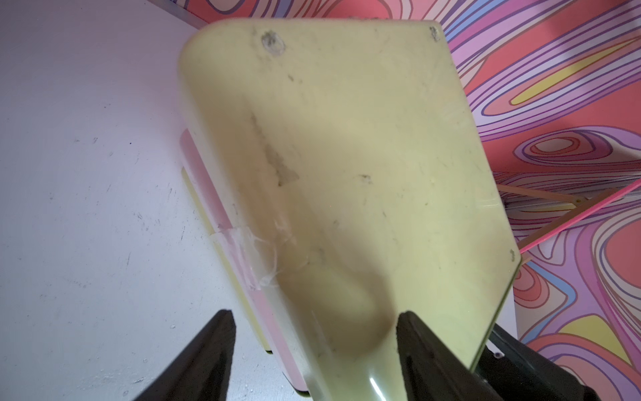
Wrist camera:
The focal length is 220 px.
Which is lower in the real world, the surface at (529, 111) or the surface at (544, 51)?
surface at (529, 111)
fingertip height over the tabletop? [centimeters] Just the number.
22
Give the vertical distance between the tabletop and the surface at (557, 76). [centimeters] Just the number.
23
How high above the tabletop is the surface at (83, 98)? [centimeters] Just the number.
0
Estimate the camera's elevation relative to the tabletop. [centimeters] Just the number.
31
